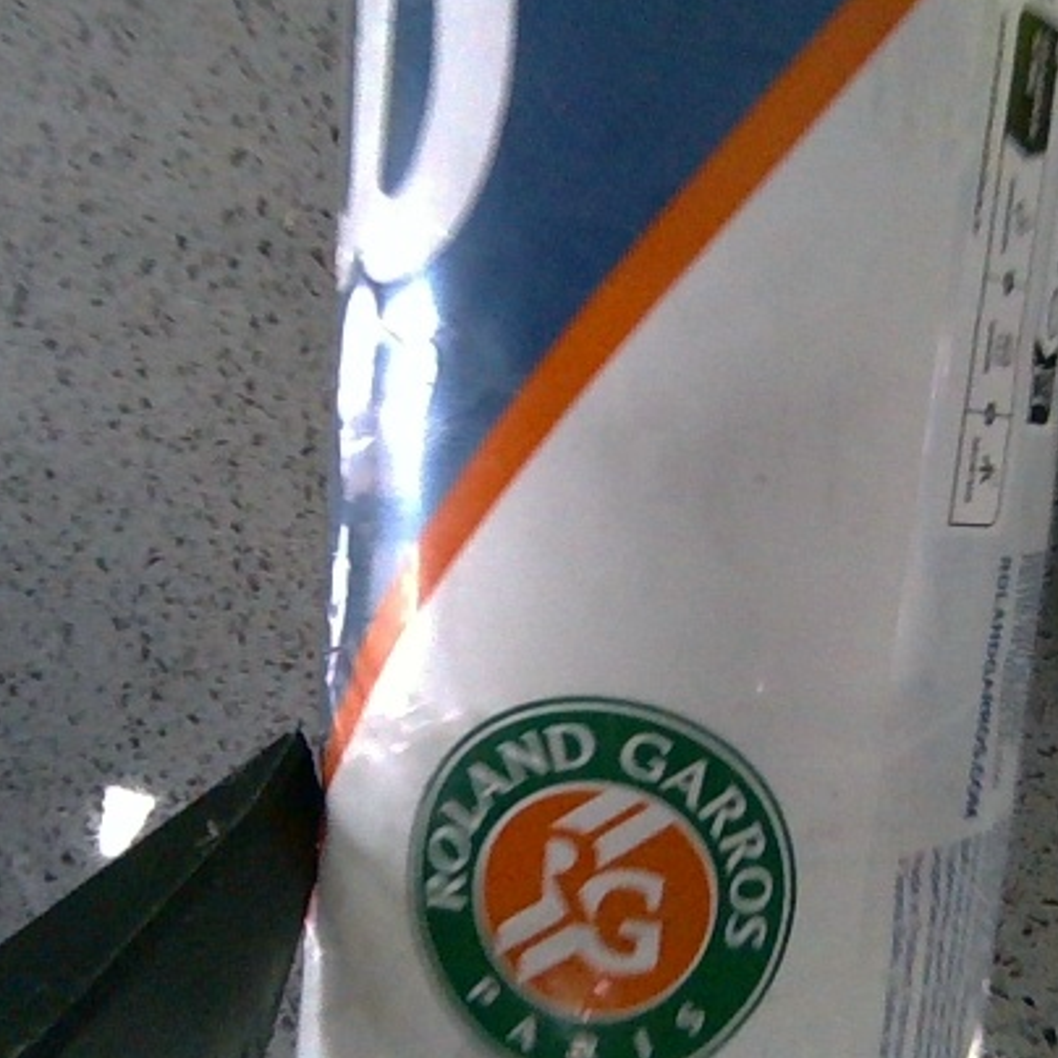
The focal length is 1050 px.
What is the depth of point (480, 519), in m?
0.079
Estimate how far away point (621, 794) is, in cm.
7.8
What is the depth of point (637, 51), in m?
0.073
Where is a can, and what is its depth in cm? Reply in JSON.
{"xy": [700, 420], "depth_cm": 7.6}
